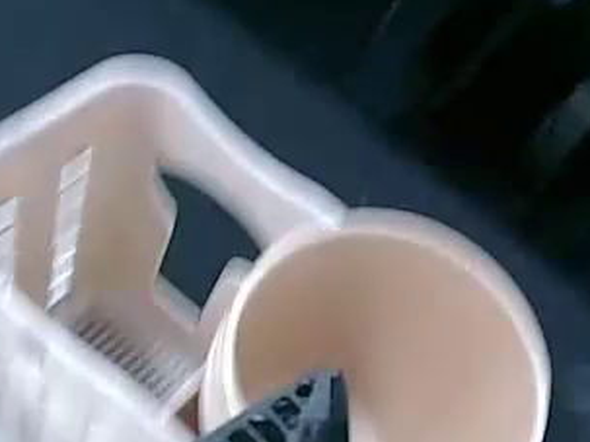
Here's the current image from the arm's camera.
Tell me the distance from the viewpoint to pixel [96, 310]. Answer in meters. 0.319 meters
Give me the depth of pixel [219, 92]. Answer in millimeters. 419 millimeters
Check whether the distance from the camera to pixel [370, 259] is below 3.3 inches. No
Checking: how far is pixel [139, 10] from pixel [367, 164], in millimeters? 127 millimeters
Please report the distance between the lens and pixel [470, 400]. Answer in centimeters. 21.6 centimeters
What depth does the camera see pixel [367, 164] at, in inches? 16.6 inches
